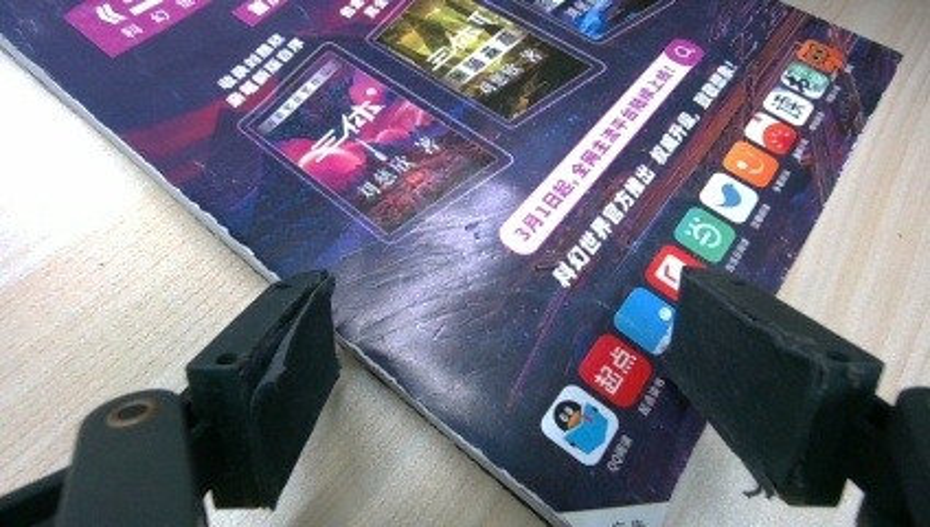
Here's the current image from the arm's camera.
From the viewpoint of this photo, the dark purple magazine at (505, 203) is 4.7 inches away.
